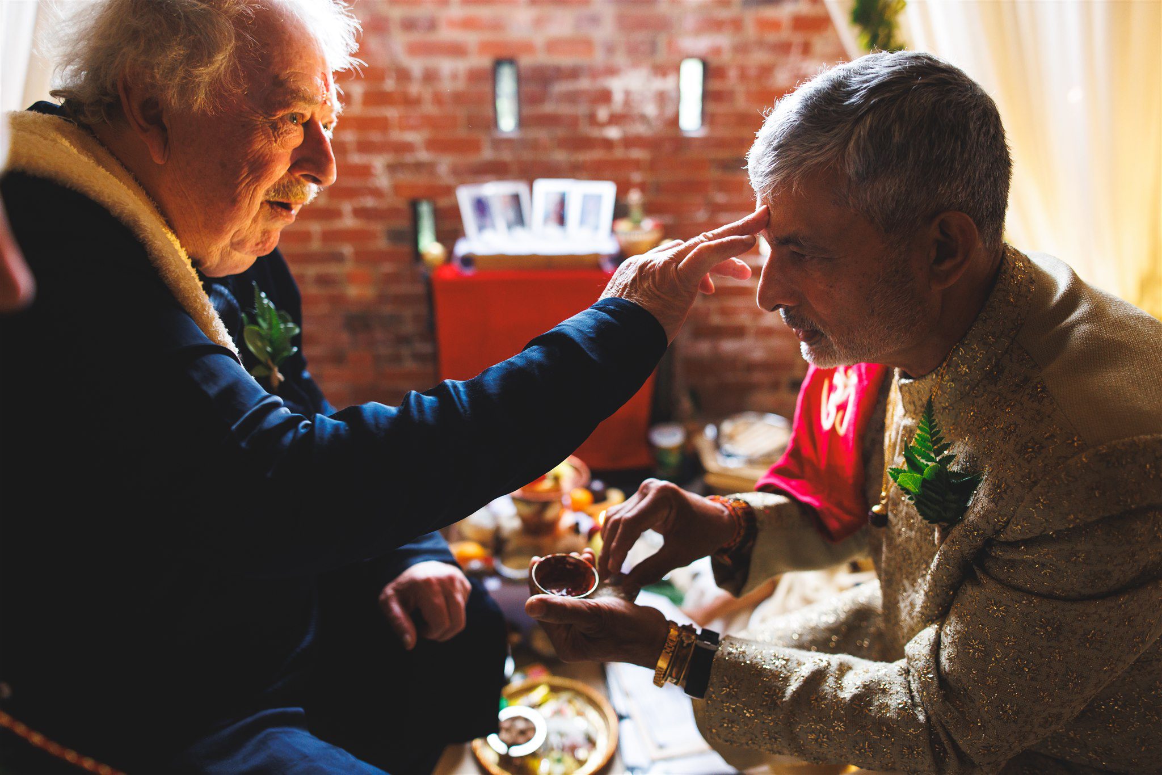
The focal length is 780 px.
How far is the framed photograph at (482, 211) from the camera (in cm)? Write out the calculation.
Edge pixels: (460, 185), (477, 237)
True size ≈ 26.4 cm
Size in the image = √((477 - 460)² + (237 - 185)²) = 55 px
Distance = focal length × true size / size in the image = 780 × 26.4 / 55 = 374.4 cm
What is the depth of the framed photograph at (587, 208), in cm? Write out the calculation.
Edge pixels: (591, 180), (591, 236)
True size ≈ 26.6 cm
Size in the image = 236 - 180 = 56 px
Distance = focal length × true size / size in the image = 780 × 26.6 / 56 = 370.5 cm
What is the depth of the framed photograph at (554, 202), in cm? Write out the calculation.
Edge pixels: (554, 178), (554, 231)
True size ≈ 25.1 cm
Size in the image = 231 - 178 = 53 px
Distance = focal length × true size / size in the image = 780 × 25.1 / 53 = 369.4 cm
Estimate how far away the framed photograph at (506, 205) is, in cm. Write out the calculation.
Edge pixels: (506, 181), (506, 230)
True size ≈ 23.8 cm
Size in the image = 230 - 181 = 49 px
Distance = focal length × true size / size in the image = 780 × 23.8 / 49 = 378.9 cm
